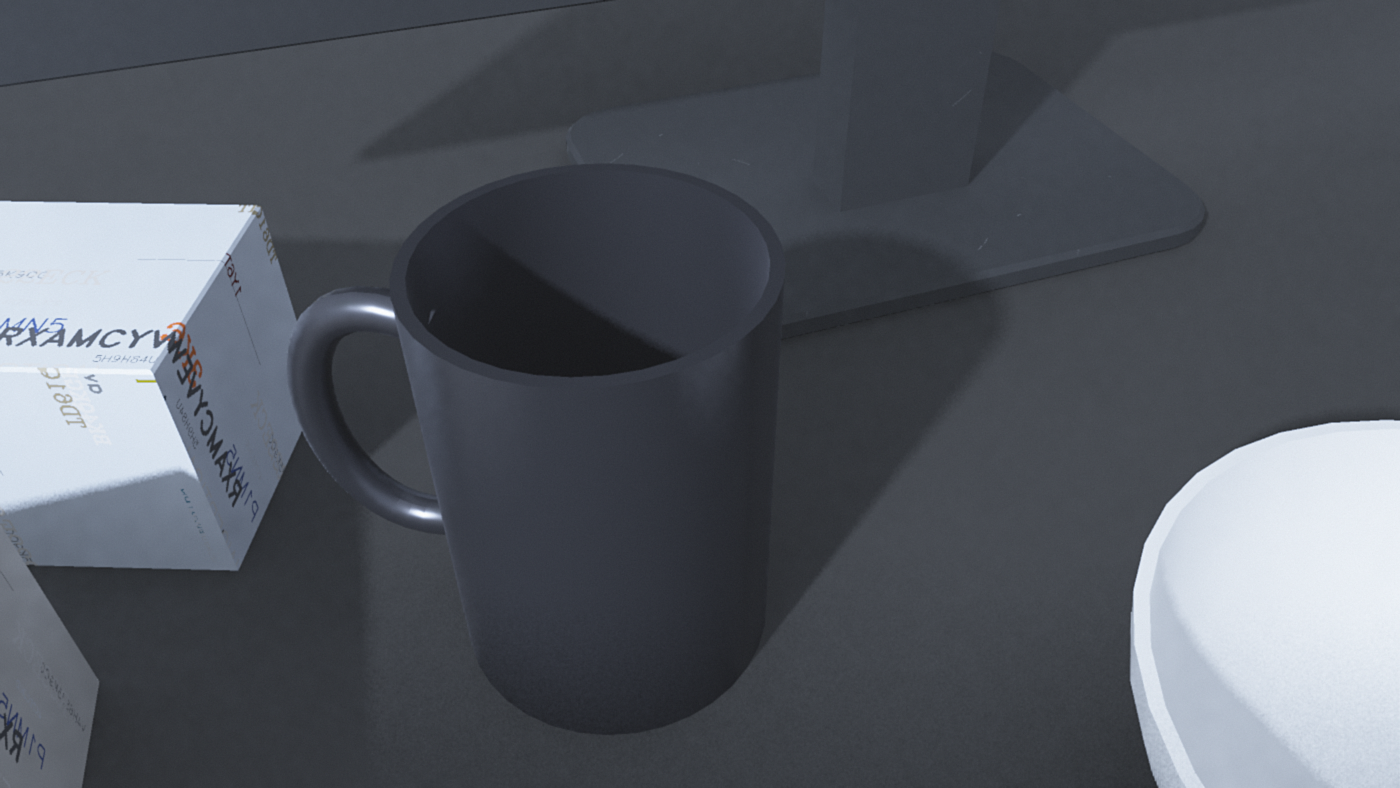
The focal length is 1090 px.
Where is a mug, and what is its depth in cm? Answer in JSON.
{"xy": [590, 473], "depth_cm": 20.0}
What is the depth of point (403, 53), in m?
0.546
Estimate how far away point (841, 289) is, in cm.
37.5
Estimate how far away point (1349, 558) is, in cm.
26.5
